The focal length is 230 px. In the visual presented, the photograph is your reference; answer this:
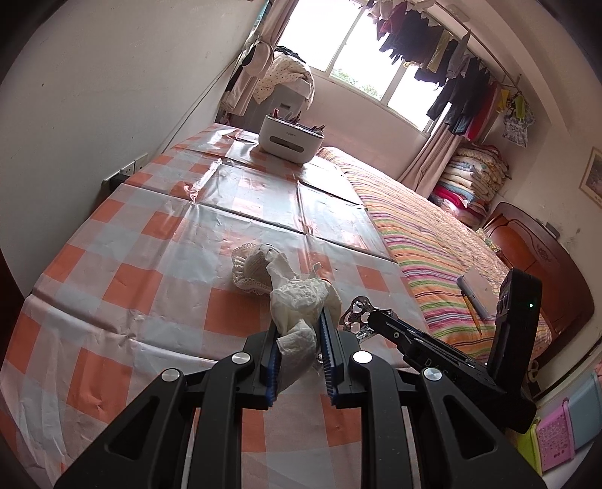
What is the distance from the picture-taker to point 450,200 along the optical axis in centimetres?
223.9

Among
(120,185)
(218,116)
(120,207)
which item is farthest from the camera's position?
(218,116)

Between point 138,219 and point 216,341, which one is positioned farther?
point 138,219

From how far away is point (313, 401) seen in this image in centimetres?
18.5

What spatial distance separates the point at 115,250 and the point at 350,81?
2.784 meters

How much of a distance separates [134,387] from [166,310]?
0.085 metres

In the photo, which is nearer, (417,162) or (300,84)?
(300,84)

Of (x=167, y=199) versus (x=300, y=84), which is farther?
(x=300, y=84)

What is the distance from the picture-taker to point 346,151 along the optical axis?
2.514 m

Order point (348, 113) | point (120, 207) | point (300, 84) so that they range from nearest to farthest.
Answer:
point (120, 207)
point (300, 84)
point (348, 113)

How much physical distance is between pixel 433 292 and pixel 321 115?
7.987 ft

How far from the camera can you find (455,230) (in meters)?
1.260

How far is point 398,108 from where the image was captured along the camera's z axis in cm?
222.8

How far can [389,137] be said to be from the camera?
7.908ft

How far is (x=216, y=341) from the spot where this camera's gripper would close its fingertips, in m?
0.110

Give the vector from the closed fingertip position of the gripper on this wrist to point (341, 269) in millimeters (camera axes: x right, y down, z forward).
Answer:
(66, -13, 240)

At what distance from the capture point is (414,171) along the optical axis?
2.545m

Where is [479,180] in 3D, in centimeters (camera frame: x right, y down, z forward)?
(203.5, -86.0, 195.4)

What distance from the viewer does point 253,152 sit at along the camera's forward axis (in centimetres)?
64.2

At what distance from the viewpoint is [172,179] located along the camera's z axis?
0.366 m

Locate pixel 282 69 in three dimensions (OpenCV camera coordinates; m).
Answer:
(-0.151, -1.535, 1.440)

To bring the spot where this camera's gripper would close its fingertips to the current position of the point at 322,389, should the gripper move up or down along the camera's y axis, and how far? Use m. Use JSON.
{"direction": "down", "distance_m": 0.096}

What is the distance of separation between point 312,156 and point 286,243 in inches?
18.48

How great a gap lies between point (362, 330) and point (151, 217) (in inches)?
12.09

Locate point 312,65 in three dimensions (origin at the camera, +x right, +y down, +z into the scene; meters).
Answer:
(0.126, -2.052, 1.870)

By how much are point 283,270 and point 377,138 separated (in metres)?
2.843

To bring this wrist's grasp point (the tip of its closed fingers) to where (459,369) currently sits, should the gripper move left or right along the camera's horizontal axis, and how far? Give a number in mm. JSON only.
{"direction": "right", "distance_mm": 98}
